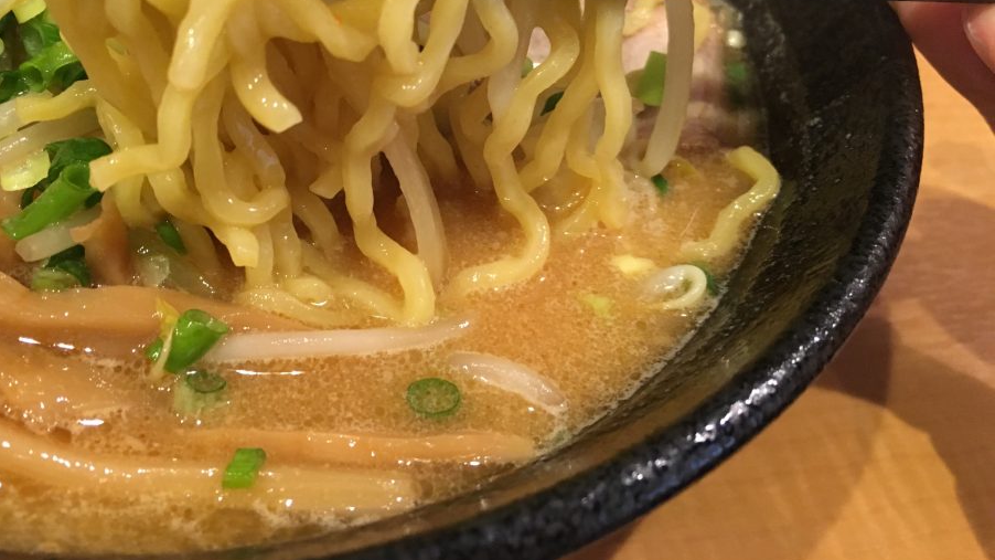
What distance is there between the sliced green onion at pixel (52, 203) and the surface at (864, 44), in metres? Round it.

approximately 0.14 metres

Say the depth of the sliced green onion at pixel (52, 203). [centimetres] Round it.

approximately 22 centimetres

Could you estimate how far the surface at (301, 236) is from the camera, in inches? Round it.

approximately 9 inches

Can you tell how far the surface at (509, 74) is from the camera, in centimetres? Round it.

approximately 23 centimetres

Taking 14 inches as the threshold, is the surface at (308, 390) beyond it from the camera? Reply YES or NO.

NO

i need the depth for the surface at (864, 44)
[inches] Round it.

approximately 10 inches

